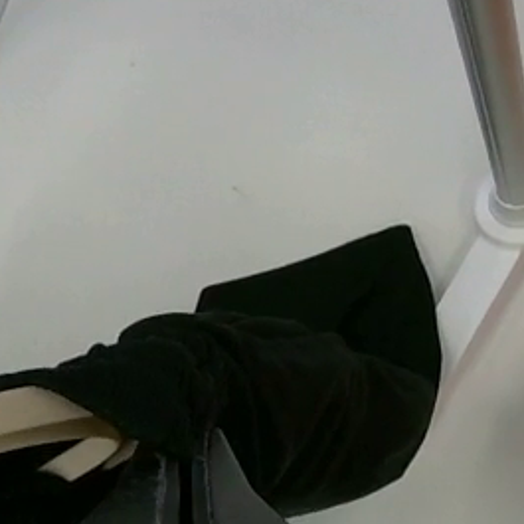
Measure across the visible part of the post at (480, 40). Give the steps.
Physical span ~ 2.2 cm
Edge pixels: (459, 45), (517, 34)
Span in pixels = sqrt((517 - 459)**2 + (45 - 34)**2) = 59 px
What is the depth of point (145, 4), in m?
0.659
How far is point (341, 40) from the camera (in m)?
0.572
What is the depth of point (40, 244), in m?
0.637
